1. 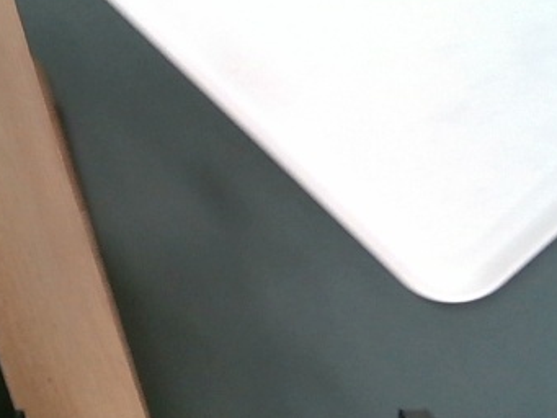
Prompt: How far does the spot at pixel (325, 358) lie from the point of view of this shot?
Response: approximately 0.376 m

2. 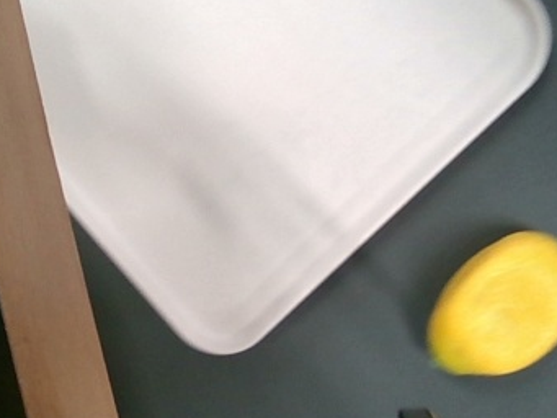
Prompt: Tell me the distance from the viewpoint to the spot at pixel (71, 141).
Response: approximately 0.384 m

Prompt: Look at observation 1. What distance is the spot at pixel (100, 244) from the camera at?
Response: approximately 0.400 m

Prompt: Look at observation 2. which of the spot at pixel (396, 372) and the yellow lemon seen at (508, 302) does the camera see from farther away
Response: the spot at pixel (396, 372)

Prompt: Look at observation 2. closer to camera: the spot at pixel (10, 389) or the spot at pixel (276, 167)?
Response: the spot at pixel (10, 389)

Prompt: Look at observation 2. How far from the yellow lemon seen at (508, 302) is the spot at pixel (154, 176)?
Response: approximately 0.207 m

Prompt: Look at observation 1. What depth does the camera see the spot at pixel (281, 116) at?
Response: approximately 0.356 m

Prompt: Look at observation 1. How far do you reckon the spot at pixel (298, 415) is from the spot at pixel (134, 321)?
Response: approximately 0.119 m

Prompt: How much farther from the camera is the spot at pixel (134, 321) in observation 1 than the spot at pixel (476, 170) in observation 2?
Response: 0.066 m

